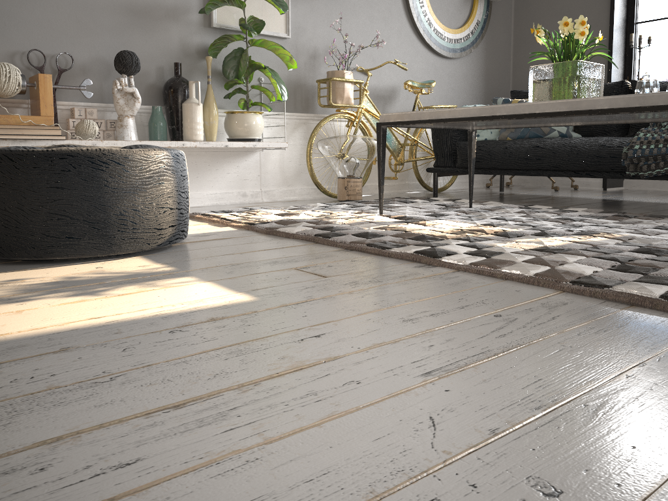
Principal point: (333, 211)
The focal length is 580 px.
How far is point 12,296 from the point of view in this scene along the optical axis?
131cm

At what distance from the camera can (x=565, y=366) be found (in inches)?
34.2

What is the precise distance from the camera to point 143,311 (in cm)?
119

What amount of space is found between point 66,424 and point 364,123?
361cm

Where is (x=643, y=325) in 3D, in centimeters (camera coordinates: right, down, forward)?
(58, 21, 108)

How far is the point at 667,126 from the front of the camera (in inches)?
122

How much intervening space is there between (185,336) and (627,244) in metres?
1.51

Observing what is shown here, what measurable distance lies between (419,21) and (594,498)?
450 centimetres

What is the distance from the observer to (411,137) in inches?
173

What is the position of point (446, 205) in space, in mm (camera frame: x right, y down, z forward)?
(646, -34, 3312)

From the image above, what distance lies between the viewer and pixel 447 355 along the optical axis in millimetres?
921

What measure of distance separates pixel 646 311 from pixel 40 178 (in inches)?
62.0

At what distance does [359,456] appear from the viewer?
0.62 meters

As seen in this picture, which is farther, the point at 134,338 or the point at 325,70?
the point at 325,70

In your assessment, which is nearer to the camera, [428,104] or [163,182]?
[163,182]

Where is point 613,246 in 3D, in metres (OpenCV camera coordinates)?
(0.89, 0.11, 1.84)

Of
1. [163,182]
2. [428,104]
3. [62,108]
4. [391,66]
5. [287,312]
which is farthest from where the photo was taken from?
[428,104]

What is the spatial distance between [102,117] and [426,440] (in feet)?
9.77

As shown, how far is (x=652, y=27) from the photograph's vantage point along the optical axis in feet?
109

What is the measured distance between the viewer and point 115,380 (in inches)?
32.5

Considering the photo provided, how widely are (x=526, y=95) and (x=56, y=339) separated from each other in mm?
3865

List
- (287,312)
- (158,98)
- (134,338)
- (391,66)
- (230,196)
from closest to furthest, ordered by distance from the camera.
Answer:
1. (134,338)
2. (287,312)
3. (158,98)
4. (230,196)
5. (391,66)

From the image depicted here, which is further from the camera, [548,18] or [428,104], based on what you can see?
[548,18]
